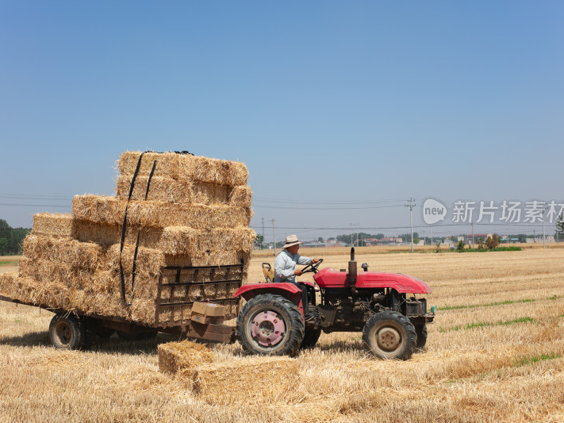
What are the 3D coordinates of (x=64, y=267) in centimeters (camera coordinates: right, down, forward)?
(-337, 87, 847)

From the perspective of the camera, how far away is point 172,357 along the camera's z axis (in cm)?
634

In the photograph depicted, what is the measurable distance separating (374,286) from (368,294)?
25 cm

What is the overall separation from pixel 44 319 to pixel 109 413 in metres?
8.22

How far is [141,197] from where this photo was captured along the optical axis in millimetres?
7936

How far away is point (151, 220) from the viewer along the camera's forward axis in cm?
763

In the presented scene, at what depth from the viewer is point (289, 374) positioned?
19.1 feet

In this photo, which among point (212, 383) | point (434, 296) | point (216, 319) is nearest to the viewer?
point (212, 383)

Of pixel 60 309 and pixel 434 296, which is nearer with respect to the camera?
pixel 60 309

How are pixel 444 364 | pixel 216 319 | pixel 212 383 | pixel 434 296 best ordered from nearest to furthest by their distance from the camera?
pixel 212 383
pixel 444 364
pixel 216 319
pixel 434 296

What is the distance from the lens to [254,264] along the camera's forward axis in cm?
3453

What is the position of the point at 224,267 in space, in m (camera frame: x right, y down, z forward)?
(-0.88, 0.85, 8.38)

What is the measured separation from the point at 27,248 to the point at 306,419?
606cm

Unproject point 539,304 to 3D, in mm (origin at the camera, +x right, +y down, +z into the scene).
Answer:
(5964, 2148, 12629)

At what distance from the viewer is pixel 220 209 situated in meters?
8.34

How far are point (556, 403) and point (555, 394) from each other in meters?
0.22

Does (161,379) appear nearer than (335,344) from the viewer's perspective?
Yes

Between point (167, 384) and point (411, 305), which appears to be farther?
point (411, 305)

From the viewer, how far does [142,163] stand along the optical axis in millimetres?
8100

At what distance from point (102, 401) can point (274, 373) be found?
1727mm

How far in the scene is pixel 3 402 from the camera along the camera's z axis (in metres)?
5.26

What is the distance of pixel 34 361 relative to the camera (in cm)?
756

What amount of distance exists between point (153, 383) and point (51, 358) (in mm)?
2406
